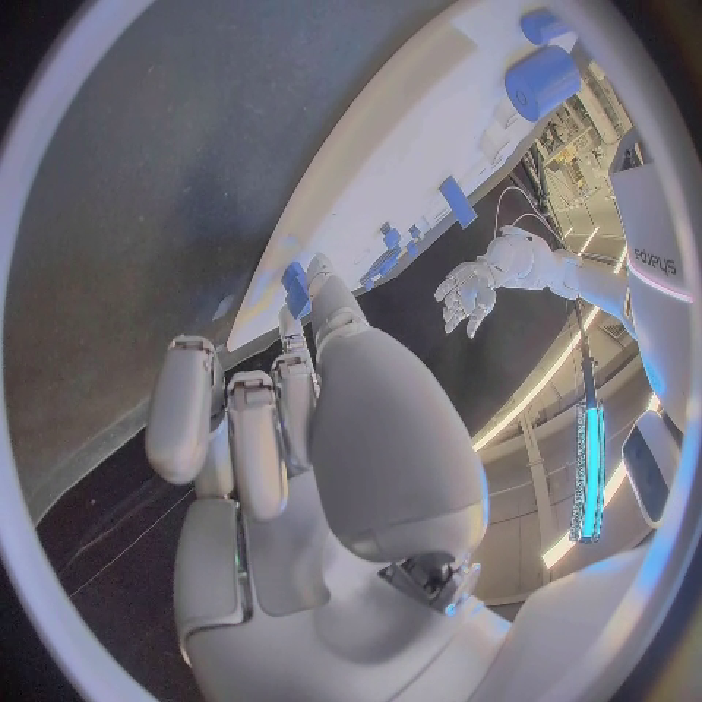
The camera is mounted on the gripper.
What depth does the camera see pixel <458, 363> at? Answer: 109.1 centimeters.
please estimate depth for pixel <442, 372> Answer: 110.7 centimeters.
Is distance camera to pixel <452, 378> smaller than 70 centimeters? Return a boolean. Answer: False
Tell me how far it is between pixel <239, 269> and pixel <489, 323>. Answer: 132.8 centimeters.
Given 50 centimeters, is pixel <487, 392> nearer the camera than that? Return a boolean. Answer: False
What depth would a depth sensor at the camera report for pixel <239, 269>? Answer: 9.4 centimeters.
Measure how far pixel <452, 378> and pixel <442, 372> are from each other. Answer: 8.4 centimeters.
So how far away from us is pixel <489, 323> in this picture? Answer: 101.7 centimeters.
